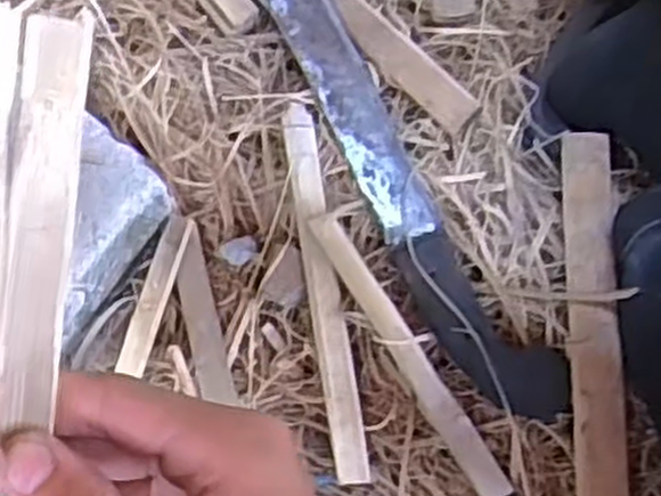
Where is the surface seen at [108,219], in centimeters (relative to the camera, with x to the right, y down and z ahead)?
(-14.7, -1.9, 58.9)

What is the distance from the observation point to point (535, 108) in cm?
67.3

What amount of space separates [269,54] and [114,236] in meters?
0.211

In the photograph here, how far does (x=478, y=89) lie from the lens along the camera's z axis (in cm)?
66.9

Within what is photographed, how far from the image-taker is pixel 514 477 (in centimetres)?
57.3

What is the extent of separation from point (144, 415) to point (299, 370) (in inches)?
14.57

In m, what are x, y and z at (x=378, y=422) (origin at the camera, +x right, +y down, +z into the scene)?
(0.031, 0.114, 0.588)

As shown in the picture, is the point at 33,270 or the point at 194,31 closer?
the point at 33,270

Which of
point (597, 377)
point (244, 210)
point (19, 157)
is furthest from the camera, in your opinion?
point (244, 210)

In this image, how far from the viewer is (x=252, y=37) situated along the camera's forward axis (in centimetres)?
71.7

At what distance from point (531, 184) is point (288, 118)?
17.6cm

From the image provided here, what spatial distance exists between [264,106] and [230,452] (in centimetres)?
46.5

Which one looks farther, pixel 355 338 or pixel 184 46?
pixel 184 46

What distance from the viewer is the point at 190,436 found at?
24.6 centimetres

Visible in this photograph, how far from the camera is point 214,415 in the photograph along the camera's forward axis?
0.807 ft

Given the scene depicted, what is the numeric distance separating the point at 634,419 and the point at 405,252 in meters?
0.177

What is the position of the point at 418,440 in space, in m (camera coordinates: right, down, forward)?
(0.057, 0.126, 0.591)

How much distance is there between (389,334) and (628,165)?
0.209 metres

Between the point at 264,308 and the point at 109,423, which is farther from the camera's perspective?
the point at 264,308

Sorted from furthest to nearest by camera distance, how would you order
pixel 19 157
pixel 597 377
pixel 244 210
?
pixel 244 210 > pixel 597 377 > pixel 19 157

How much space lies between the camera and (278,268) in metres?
0.625

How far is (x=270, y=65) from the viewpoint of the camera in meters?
0.712

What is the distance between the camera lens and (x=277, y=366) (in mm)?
612
